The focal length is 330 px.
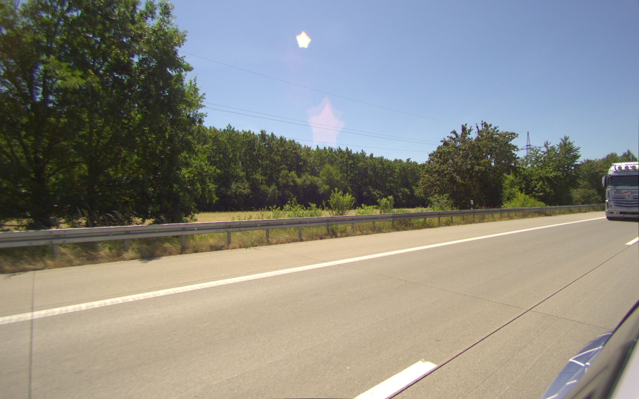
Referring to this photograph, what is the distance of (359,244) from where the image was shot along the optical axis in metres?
9.83

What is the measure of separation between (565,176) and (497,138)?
2130 centimetres

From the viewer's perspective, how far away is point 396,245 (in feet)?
31.5

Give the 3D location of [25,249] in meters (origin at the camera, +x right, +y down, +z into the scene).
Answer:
(-6.30, 1.12, 7.18)

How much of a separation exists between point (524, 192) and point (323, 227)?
120 feet

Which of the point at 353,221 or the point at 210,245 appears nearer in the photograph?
the point at 210,245

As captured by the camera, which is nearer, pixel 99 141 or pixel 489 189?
pixel 99 141

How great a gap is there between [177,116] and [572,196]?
5119 cm

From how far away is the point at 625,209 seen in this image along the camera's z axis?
21.7 meters

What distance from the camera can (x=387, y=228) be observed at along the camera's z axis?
545 inches

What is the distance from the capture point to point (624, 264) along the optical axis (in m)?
7.12

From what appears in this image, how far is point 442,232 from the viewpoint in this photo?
13.2 metres

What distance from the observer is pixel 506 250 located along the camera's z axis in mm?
8901

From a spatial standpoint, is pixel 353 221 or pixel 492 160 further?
pixel 492 160

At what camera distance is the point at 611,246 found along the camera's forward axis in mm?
9734

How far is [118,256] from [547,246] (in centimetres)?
1142

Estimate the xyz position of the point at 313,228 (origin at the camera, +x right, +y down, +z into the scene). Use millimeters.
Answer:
(-60, 1150, 12152)

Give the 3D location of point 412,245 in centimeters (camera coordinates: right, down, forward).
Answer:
(286, 141, 969)

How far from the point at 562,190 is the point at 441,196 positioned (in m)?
24.1

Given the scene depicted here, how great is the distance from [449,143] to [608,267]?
85.3ft

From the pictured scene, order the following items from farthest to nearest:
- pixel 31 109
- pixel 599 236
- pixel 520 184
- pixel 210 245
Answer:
1. pixel 520 184
2. pixel 599 236
3. pixel 31 109
4. pixel 210 245

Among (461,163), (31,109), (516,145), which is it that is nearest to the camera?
(31,109)

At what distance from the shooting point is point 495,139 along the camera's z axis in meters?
31.2
